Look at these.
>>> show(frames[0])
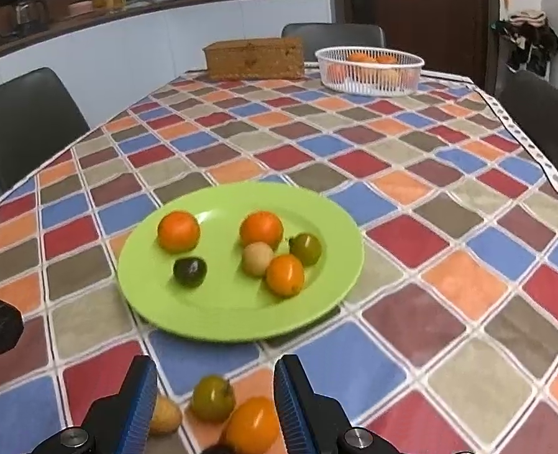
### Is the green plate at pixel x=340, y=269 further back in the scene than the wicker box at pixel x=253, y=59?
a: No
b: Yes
a

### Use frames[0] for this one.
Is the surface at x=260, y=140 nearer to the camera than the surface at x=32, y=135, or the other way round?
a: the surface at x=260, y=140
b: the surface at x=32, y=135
a

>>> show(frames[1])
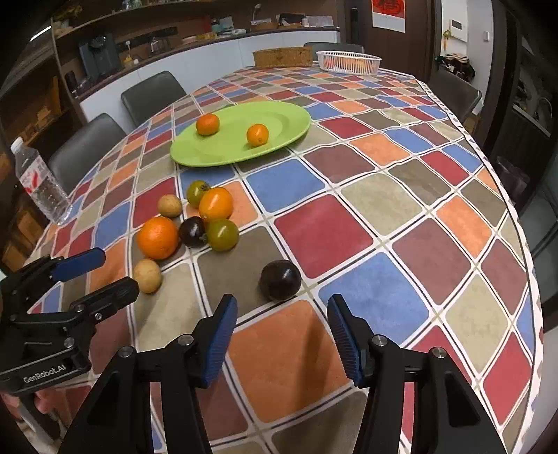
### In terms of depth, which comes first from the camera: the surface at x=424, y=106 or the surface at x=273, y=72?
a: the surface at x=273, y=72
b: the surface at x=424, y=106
b

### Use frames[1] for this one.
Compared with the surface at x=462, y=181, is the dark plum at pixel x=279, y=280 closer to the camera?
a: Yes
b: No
a

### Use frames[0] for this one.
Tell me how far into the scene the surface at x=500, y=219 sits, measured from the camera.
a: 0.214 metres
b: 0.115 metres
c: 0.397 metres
c

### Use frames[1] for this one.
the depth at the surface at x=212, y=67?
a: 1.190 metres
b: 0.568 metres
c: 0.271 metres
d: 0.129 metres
a

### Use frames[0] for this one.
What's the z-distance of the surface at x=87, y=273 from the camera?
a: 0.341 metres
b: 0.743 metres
a

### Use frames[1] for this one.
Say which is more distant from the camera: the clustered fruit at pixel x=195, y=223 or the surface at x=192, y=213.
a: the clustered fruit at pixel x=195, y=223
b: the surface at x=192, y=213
b

